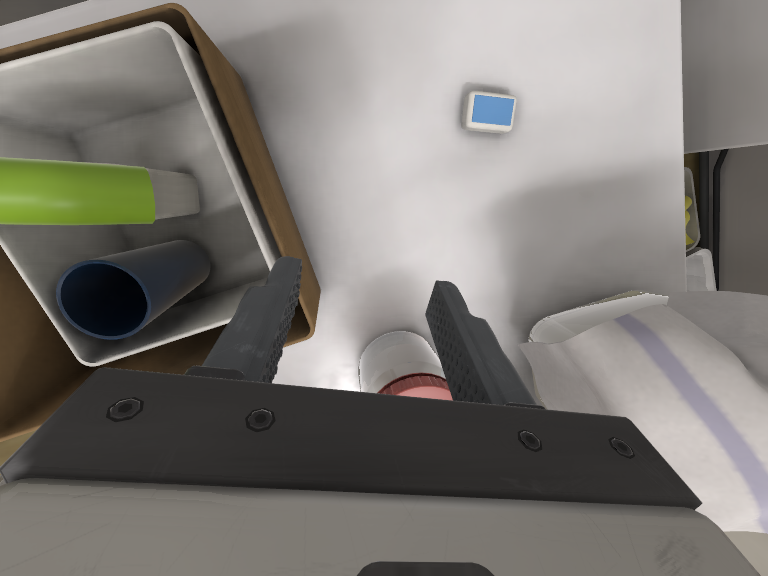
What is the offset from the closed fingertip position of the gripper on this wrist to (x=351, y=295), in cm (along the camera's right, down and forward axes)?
(-2.3, 0.7, 15.8)

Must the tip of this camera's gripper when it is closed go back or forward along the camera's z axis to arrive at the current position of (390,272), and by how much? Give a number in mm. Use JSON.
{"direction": "forward", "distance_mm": 157}

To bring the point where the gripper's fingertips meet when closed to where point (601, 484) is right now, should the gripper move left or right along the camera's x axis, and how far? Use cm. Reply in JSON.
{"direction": "right", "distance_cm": 4.7}

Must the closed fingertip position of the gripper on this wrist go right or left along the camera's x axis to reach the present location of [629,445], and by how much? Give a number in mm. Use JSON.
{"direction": "right", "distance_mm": 59}

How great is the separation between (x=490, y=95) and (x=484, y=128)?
0.080 ft

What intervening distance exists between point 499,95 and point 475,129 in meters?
0.030

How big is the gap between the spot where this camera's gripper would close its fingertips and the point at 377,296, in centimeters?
16.2

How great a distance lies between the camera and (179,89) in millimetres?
222

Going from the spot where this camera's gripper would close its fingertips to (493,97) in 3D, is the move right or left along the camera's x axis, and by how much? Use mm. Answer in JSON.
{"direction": "right", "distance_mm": 96}

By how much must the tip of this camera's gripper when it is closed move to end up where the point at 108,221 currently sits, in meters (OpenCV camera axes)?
(-0.123, -0.032, 0.002)

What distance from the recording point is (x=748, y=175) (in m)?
1.140

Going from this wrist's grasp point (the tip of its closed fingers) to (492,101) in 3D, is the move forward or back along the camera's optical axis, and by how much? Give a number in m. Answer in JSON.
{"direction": "forward", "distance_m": 0.112}

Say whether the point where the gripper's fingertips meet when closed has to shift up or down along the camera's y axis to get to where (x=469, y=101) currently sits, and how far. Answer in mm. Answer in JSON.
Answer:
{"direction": "up", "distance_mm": 151}

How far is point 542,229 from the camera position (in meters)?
0.320

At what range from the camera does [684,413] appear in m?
0.192

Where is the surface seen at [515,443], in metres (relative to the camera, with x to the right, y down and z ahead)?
(0.025, 0.030, 0.062)

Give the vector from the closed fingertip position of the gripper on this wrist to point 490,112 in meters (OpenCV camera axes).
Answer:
(0.095, -0.143, 0.115)

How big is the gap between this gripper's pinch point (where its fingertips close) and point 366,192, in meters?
0.159

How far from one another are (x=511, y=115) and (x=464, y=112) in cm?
3.8

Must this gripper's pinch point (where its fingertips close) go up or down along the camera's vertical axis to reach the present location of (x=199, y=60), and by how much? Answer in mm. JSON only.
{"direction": "up", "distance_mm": 124}
